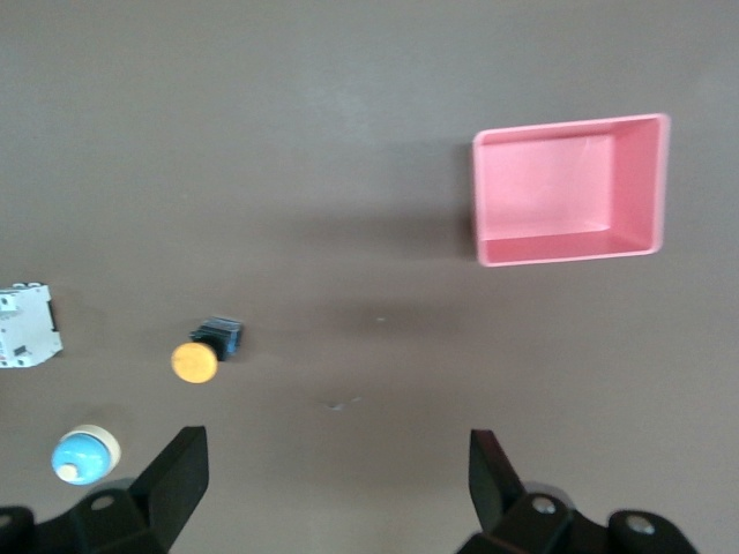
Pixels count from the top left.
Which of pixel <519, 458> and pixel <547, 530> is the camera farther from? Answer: Pixel <519, 458>
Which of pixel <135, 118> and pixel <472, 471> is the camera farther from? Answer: Pixel <135, 118>
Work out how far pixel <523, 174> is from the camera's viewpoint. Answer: About 0.415m
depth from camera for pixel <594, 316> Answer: About 0.449m
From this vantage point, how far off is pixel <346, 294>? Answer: About 0.455m
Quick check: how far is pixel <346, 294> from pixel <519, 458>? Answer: About 0.266m
